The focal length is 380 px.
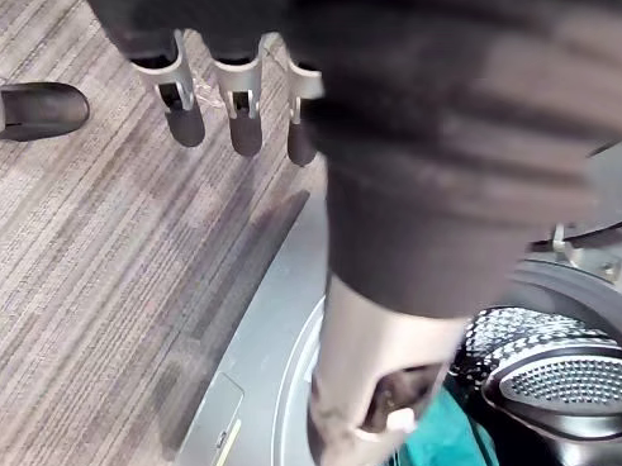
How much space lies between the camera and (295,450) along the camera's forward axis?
0.395 meters

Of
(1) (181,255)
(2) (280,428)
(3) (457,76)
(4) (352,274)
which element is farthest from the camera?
(1) (181,255)

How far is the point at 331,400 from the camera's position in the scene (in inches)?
3.20

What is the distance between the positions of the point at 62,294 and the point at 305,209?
0.383 m

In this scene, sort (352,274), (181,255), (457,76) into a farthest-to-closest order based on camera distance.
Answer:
(181,255) → (352,274) → (457,76)

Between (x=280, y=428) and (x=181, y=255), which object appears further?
(x=181, y=255)

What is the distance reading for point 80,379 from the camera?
492 mm

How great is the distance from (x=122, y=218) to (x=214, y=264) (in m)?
0.148

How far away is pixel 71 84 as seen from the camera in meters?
0.491

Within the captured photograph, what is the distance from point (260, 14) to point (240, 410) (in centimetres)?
52.6

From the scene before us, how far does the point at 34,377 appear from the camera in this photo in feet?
1.534

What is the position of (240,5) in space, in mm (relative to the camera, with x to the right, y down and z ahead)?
(-12, -37, 62)

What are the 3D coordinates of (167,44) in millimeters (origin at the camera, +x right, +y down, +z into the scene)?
(-42, -55, 109)

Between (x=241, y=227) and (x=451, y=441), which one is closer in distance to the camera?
(x=451, y=441)

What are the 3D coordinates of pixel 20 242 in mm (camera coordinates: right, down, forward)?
(-362, 12, 460)

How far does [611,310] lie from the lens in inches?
11.83

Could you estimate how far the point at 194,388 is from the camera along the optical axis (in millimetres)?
572

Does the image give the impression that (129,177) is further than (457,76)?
Yes

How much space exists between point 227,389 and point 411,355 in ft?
1.775

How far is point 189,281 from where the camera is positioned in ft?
1.855

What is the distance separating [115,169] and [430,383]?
0.542m

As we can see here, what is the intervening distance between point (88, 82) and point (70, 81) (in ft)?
0.068

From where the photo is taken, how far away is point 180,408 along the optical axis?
56.1 centimetres
